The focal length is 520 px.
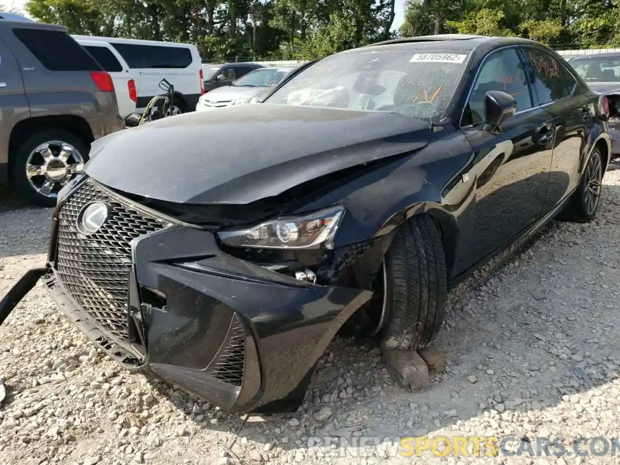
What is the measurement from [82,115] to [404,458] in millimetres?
4718

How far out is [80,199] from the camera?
239 centimetres

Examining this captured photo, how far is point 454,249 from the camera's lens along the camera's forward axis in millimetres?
2591

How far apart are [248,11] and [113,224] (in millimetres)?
38456

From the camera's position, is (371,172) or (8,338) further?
(8,338)

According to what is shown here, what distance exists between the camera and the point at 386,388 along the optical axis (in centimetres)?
239

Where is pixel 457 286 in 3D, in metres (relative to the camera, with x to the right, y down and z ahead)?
(0.87, 0.32, 3.06)

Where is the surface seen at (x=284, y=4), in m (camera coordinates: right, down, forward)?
(-1.50, -13.35, 30.27)

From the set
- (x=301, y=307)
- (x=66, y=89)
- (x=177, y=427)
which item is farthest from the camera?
(x=66, y=89)

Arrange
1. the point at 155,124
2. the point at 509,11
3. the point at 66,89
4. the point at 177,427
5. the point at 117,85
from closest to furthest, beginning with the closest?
1. the point at 177,427
2. the point at 155,124
3. the point at 66,89
4. the point at 117,85
5. the point at 509,11

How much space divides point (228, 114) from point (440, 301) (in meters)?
1.54

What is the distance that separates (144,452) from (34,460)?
0.41m

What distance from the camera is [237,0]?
36.0m

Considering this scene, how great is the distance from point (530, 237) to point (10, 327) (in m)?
3.62

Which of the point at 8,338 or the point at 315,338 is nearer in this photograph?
the point at 315,338

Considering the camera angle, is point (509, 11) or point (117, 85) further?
point (509, 11)

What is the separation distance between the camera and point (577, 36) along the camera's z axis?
26.1 meters

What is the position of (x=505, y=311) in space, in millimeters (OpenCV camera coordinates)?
(1177, 474, 3121)

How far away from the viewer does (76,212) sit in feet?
7.76

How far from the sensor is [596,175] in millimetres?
4722

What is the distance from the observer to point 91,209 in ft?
7.43

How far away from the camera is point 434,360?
2.48 metres

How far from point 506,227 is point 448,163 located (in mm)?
906
